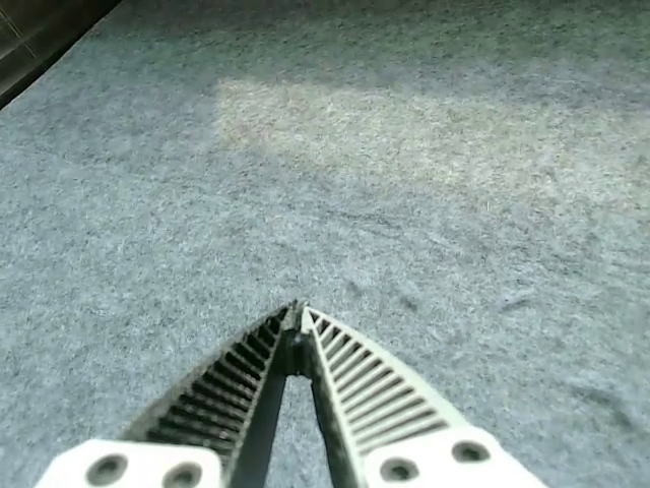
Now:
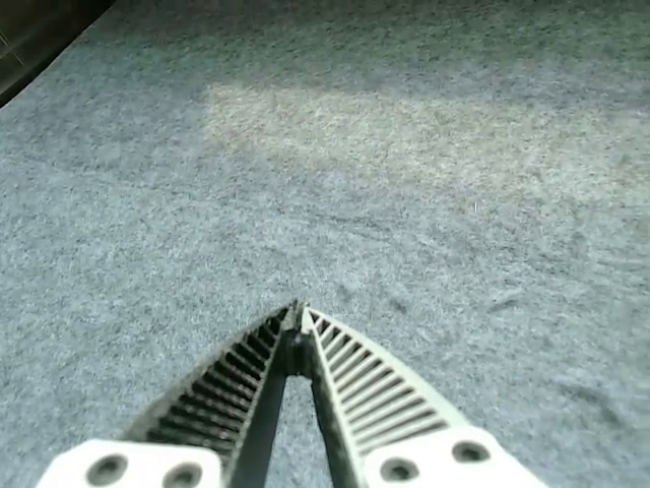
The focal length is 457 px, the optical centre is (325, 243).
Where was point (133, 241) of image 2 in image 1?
[143, 234]
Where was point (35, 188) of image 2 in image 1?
[45, 180]
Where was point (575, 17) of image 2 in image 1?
[591, 16]
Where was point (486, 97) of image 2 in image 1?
[500, 95]
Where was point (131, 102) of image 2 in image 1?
[142, 95]
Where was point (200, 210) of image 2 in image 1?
[210, 205]
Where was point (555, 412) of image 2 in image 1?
[566, 413]
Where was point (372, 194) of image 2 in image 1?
[383, 191]
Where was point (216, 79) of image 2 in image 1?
[228, 74]
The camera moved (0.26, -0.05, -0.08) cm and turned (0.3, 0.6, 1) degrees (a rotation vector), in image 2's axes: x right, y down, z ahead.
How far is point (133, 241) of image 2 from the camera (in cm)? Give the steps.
Same point in image 1: (143, 234)
Lens distortion: small
With the camera's turn undone = (143, 234) rotated by (-0.3, -0.6, -1) degrees = (137, 240)
Disparity in x = 137 - 133 = 4 px, too small to triangulate
Depth ≈ 27.1 cm
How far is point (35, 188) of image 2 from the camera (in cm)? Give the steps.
Same point in image 1: (45, 180)
Lens distortion: small
With the camera's turn undone = (45, 180) rotated by (-0.3, -0.6, -1) degrees = (38, 187)
Disparity in x = 38 - 35 = 3 px, too small to triangulate
Depth ≈ 32.6 cm
